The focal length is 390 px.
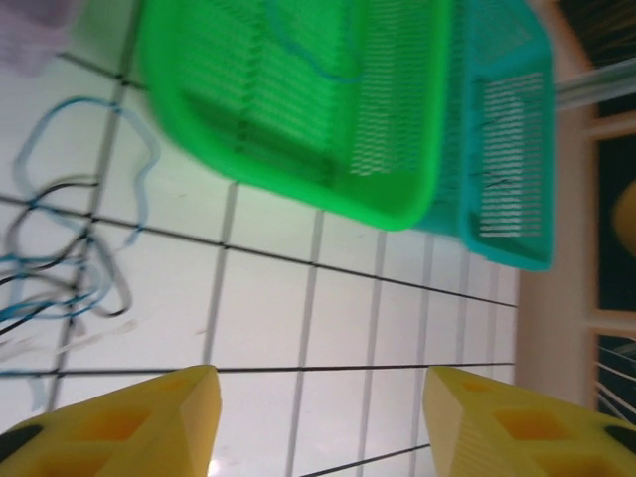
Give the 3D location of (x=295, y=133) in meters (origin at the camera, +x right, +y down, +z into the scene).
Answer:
(-0.020, -0.102, 0.375)

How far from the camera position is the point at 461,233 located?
1.237 feet

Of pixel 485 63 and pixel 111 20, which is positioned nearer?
pixel 111 20

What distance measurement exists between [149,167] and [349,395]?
295mm

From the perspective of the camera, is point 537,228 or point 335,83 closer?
point 335,83

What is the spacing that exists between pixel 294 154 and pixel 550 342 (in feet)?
2.018

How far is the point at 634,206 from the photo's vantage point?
0.657 metres

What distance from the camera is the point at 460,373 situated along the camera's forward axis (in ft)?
0.277

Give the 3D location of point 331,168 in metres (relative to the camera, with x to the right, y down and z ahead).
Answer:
(0.016, -0.074, 0.404)

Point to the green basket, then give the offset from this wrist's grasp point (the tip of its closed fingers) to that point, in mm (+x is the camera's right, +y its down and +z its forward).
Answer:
(397, 214), offset (66, -56, 231)

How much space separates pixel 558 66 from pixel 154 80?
30.24 inches

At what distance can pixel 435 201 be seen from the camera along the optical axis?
41.9 cm

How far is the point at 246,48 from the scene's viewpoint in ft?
1.121

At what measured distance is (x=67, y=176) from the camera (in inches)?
9.86

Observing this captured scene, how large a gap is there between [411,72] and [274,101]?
14.2 cm

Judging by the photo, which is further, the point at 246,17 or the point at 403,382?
the point at 403,382

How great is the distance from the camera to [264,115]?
1.155 feet

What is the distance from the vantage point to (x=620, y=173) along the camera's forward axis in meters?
0.680
